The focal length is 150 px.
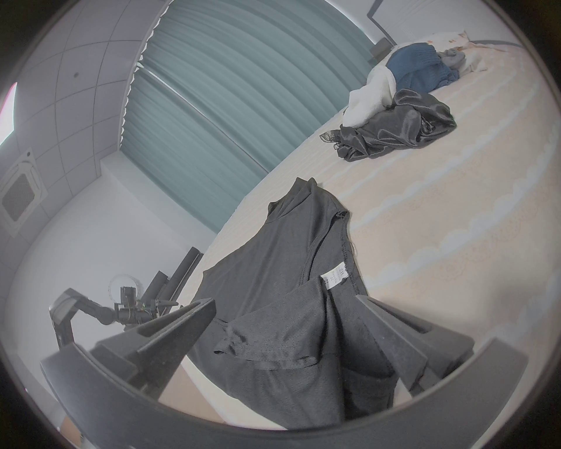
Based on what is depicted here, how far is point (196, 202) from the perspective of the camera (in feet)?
7.384

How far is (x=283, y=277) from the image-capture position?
20.8cm

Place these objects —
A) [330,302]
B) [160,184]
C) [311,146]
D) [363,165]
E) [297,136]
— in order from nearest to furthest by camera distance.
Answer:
[330,302] < [363,165] < [311,146] < [297,136] < [160,184]

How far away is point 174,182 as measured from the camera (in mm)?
2051

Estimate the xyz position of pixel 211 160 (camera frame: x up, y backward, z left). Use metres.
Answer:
(0.806, -1.734, 0.864)

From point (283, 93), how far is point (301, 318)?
1.656 meters

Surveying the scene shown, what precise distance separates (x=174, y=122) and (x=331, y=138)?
2122 millimetres

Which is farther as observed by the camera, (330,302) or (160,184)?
(160,184)

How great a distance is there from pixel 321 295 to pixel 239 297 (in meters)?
0.187

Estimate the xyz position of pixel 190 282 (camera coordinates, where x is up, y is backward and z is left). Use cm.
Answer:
(-35.6, -80.9, 54.7)

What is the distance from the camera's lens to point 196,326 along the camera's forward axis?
0.221ft

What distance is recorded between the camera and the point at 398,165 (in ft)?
0.550

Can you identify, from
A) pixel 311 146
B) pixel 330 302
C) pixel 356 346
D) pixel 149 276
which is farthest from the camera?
pixel 149 276

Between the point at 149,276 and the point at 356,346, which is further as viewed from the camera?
the point at 149,276

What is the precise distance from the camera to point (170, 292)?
1.755m

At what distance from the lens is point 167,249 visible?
2049 mm

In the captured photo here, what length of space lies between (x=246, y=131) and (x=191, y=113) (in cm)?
73.2

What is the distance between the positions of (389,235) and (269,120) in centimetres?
161.7

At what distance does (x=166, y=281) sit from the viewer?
1813mm

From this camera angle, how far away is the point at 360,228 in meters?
0.161

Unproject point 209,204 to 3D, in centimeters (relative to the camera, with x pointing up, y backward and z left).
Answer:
(31.7, -223.7, 111.2)

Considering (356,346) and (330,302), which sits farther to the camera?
(330,302)

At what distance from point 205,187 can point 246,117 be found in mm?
1145
